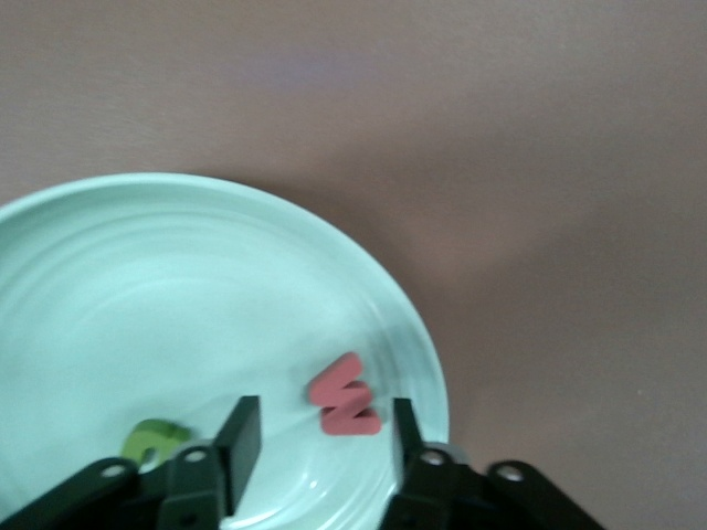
Camera-to-point at [104, 51] range?
(A) 0.432 metres
(B) 0.145 metres
(C) 0.746 metres
(D) 0.251 metres
B
How far back from the lens is the green plate seen at [166, 287]?
(A) 0.108 metres
(B) 0.161 metres
B
I'm trying to figure out if the point at [60, 195] or the point at [267, 359] is closer to the camera. Which?
(A) the point at [267, 359]
(B) the point at [60, 195]
B
What depth would a depth sensor at the camera report for the point at [473, 136]?
(A) 0.089 metres
(B) 0.163 metres
B
The point at [388, 473]: more than 0.1 metres from the lens or not?
(A) No
(B) Yes
B
Say whether the point at [145, 422] sits closer to the lens than the point at [75, 93] does.
(A) No
(B) Yes
A
